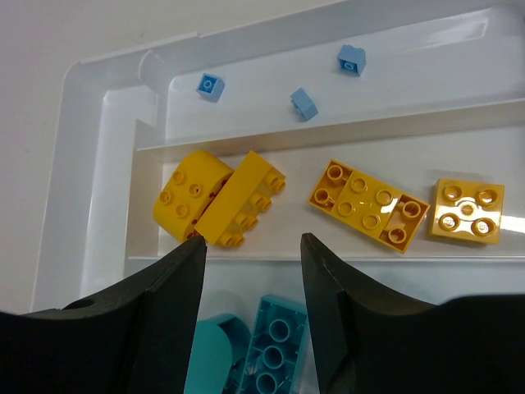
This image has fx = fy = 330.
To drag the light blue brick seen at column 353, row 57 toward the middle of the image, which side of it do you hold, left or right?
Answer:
left
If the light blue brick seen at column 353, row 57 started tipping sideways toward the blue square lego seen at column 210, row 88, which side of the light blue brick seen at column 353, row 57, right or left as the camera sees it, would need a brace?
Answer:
left
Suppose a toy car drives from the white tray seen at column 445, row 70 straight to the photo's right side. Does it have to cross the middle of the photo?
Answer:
no
